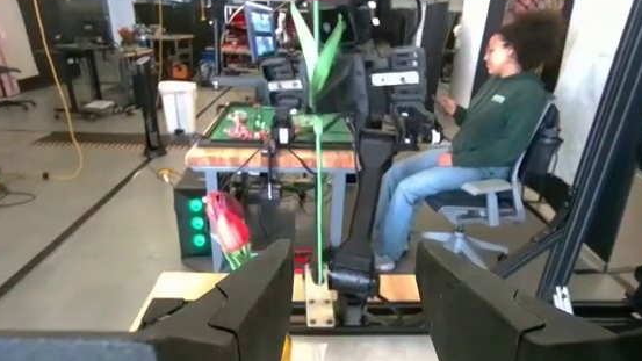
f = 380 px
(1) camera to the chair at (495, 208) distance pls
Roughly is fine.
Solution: About 180 centimetres.
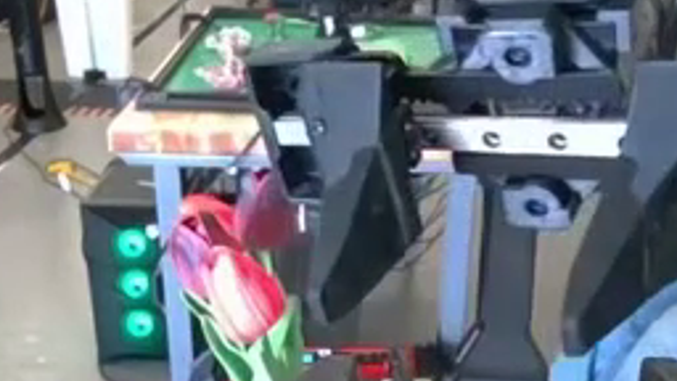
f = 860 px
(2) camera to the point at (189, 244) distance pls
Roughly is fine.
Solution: About 41 centimetres.
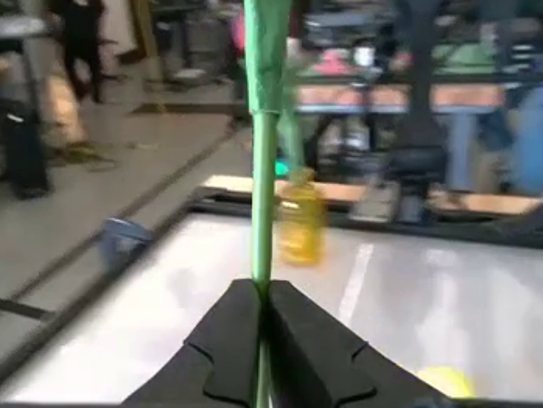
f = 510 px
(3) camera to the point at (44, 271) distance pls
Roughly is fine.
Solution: About 241 centimetres.
